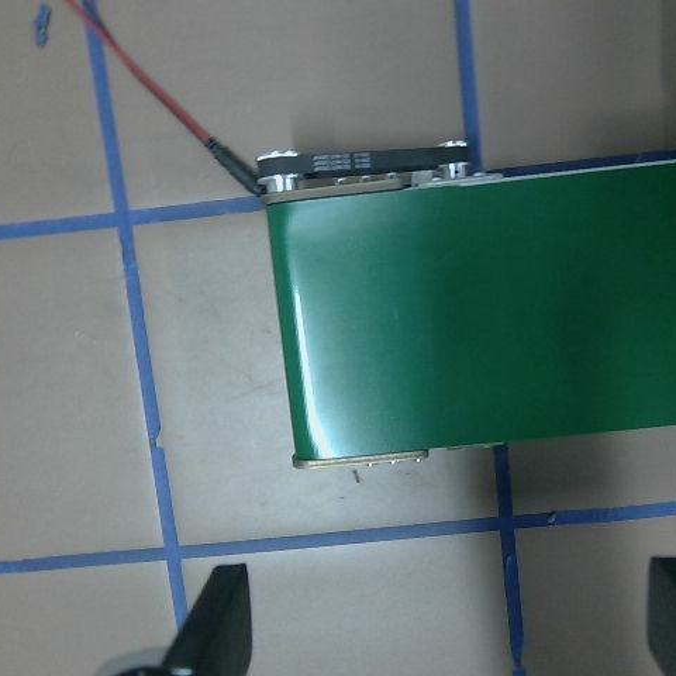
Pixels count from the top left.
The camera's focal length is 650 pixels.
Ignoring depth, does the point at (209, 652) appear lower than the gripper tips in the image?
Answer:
Yes.
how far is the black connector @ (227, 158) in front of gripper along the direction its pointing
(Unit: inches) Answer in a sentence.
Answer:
In the gripper's forward direction, the gap from the tips to the black connector @ (227, 158) measures 11.2 in.
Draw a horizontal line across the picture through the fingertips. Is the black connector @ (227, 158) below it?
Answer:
No.
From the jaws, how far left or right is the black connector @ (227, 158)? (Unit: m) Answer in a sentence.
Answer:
The horizontal offset in the image from the tool tip to the black connector @ (227, 158) is 0.123 m to the left.
